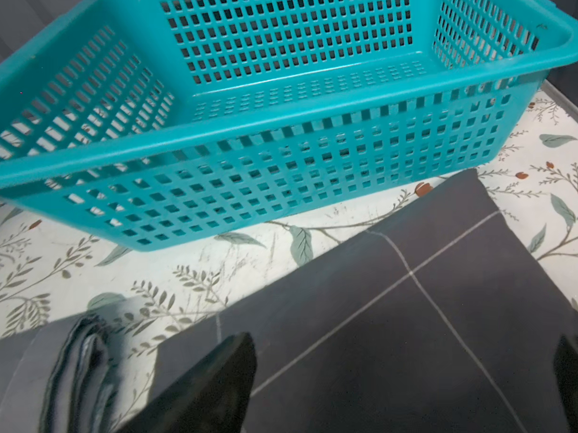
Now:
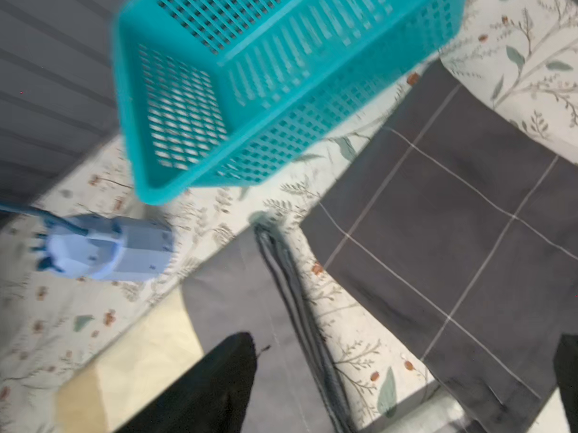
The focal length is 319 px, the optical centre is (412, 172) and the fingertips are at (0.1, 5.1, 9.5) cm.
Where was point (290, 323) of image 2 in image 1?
out of view
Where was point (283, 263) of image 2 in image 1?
[83, 414]
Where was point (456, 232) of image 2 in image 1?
out of view
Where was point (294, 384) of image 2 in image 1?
out of view
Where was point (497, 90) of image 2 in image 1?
[537, 242]
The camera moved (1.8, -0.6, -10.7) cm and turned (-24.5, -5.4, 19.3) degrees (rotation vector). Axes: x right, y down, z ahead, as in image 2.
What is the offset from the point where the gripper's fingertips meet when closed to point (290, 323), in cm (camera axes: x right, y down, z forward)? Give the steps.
Match in image 1: out of view, so can't triangulate
Depth ≈ 27.7 cm
Right of the camera ≈ -10.6 cm
Down from the camera ≈ 12.2 cm
Offset = (right, down, depth) - fingertips = (-10.6, 12.2, 27.7) - (0.1, 5.1, 9.5) = (-10.7, 7.1, 18.2) cm
Would the fingertips close on that exact spot? no
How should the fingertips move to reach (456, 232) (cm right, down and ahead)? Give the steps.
Match in image 1: out of view, so can't triangulate
Depth ≈ 27.0 cm
Right of the camera ≈ 3.7 cm
Down from the camera ≈ 4.8 cm
Offset = (right, down, depth) - fingertips = (3.7, 4.8, 27.0) - (0.1, 5.1, 9.5) = (3.6, -0.3, 17.5) cm
Would the fingertips close on that exact spot? no
